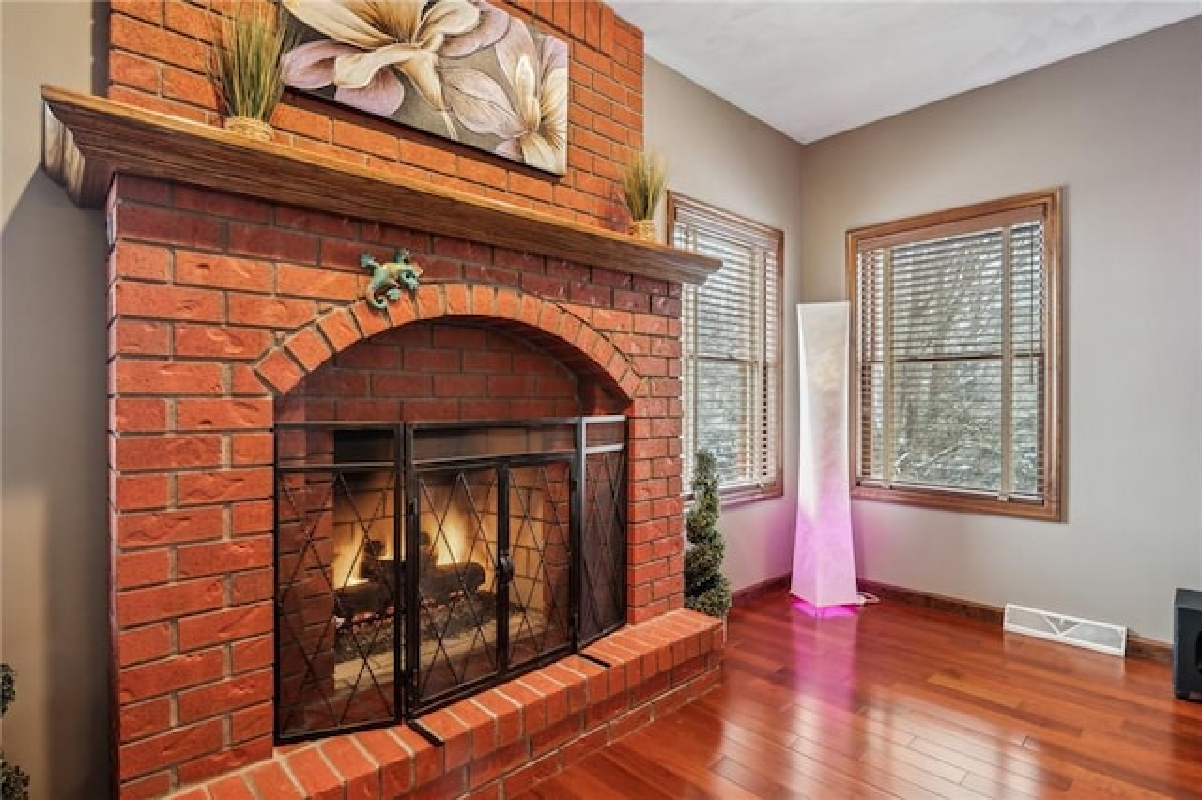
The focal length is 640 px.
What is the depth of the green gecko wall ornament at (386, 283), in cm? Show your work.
Edge pixels: (361, 267), (421, 267)
Actual size ≈ 16.6 cm
Size in pixels = 421 - 361 = 60 px
Depth = focal length * actual size / size in pixels = 640 * 16.6 / 60 = 177.1 cm
